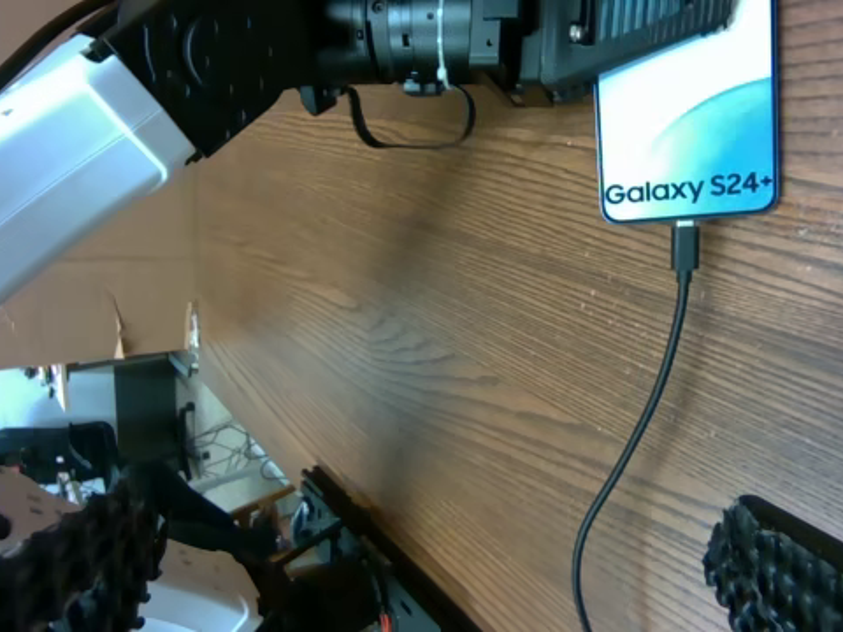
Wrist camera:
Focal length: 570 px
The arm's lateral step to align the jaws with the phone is 11.1 centimetres to the right.
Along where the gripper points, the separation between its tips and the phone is 21.5 centimetres.
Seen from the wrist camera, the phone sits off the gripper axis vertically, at 5.0 centimetres up.
